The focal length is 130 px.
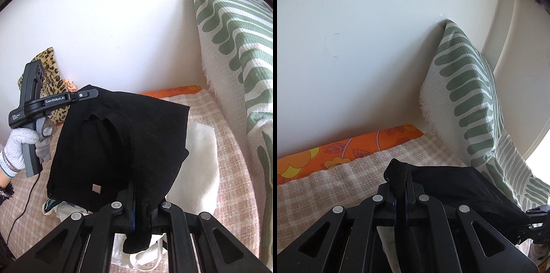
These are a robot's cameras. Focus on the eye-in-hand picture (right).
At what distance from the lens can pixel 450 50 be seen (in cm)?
34.4

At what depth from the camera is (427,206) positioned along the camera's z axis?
2.78 inches

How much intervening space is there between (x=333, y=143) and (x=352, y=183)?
122 millimetres

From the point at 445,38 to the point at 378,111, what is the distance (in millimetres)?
341

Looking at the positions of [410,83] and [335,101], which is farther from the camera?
[410,83]

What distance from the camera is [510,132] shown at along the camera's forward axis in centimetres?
91.1

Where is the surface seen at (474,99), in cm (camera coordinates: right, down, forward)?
(19.0, -11.3, 35.1)

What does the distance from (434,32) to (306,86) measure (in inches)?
16.50

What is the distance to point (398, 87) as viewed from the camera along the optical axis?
15.61 inches

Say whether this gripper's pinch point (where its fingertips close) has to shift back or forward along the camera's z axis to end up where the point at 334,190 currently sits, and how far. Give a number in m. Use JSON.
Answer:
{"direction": "forward", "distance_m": 0.043}

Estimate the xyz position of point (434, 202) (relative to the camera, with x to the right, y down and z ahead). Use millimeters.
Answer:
(15, 42, 74)

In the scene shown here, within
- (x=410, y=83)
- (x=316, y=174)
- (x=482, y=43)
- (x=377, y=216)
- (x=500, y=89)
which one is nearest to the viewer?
(x=377, y=216)

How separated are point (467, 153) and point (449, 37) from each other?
39.1cm

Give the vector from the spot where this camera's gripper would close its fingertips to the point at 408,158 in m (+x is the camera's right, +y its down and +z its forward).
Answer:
(0.001, 0.015, 0.170)

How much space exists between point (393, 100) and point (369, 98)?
9.2 cm

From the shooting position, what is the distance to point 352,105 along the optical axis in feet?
1.037

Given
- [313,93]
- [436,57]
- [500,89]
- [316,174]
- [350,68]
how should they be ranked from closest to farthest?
1. [316,174]
2. [313,93]
3. [350,68]
4. [436,57]
5. [500,89]

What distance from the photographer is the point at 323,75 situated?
0.209 m

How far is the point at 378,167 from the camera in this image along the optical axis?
0.808 ft

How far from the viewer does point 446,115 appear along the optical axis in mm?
409

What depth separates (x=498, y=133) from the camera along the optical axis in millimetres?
637

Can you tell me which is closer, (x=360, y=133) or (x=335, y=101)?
(x=335, y=101)

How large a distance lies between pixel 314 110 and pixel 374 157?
19.1cm

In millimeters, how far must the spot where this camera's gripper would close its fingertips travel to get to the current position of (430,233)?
82

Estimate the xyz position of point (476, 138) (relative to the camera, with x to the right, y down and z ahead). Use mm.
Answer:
(197, 6, 371)

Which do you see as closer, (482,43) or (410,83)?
(410,83)

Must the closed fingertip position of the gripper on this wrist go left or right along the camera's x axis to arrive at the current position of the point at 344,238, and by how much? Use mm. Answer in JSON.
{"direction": "left", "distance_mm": 24}
